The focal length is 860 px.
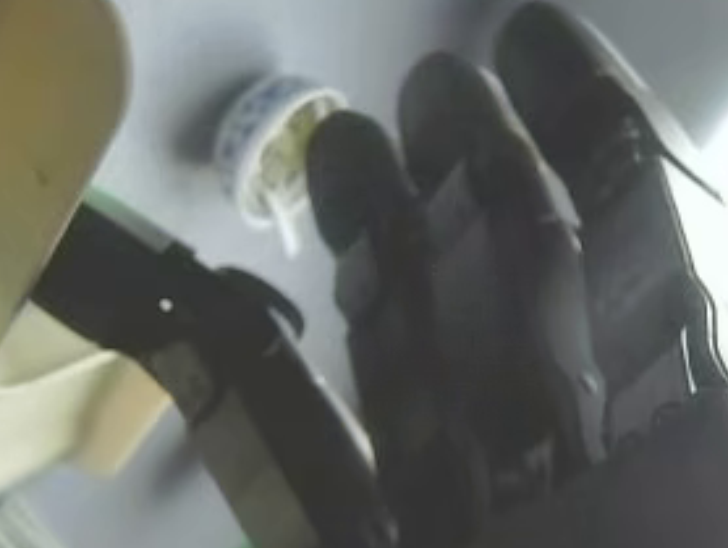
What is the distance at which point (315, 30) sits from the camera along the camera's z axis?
0.257 m

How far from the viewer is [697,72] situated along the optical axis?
0.280m

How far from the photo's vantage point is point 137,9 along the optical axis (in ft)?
0.656

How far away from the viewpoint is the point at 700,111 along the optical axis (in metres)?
0.285

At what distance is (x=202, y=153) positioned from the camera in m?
0.248

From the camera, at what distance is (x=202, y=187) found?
10.11 inches
